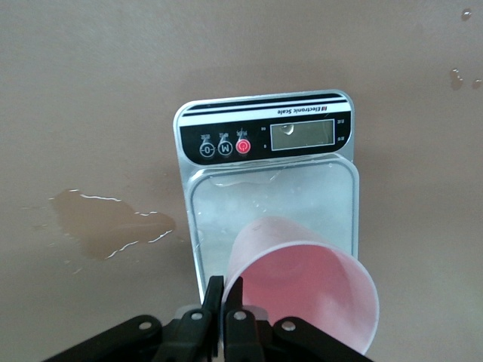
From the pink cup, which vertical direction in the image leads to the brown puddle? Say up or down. up
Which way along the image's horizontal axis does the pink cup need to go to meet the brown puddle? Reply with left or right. left
